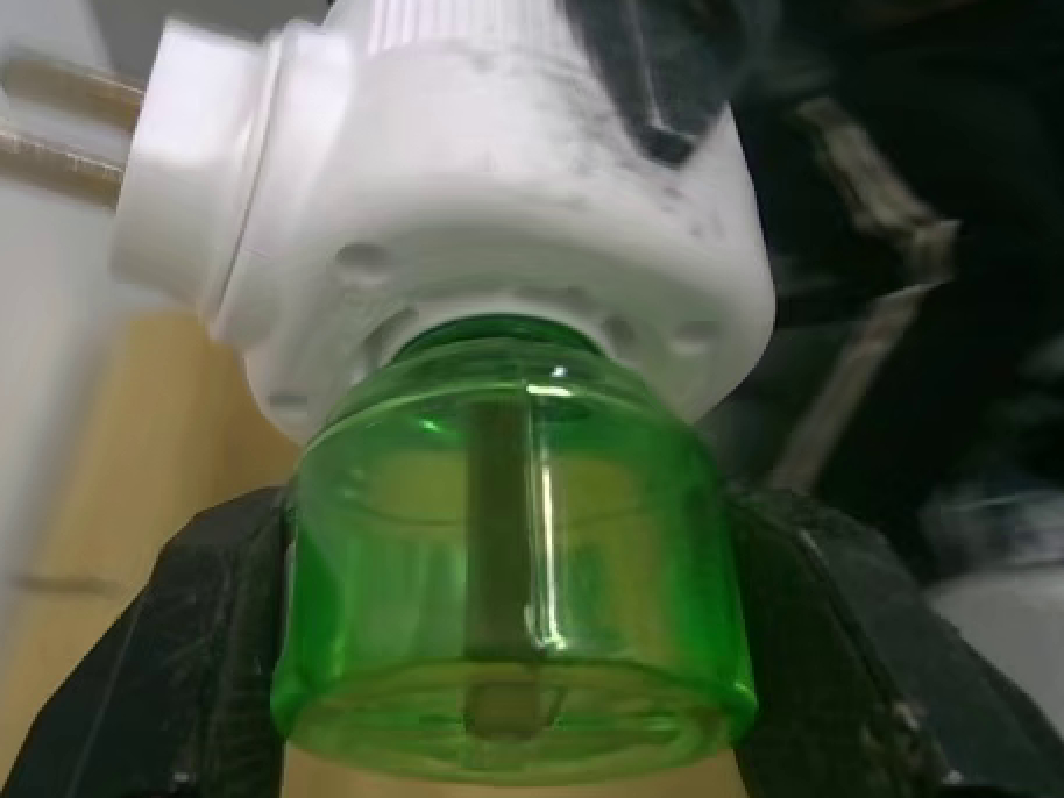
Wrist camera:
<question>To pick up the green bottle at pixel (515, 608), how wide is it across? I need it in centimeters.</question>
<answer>Maybe 3.7 centimeters.</answer>
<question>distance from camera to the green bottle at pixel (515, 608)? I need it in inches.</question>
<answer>Roughly 2.7 inches.</answer>
